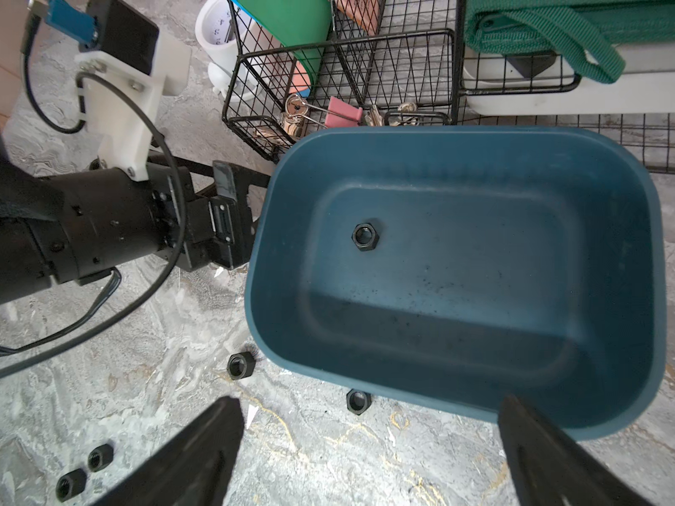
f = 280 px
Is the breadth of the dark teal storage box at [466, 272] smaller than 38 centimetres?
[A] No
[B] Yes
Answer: [B]
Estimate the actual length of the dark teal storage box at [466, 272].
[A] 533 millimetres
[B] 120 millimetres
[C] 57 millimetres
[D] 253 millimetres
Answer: [D]
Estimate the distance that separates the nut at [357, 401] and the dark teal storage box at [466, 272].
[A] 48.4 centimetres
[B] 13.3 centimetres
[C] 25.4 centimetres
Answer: [B]
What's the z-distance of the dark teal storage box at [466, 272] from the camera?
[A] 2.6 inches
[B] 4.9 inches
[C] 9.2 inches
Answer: [C]
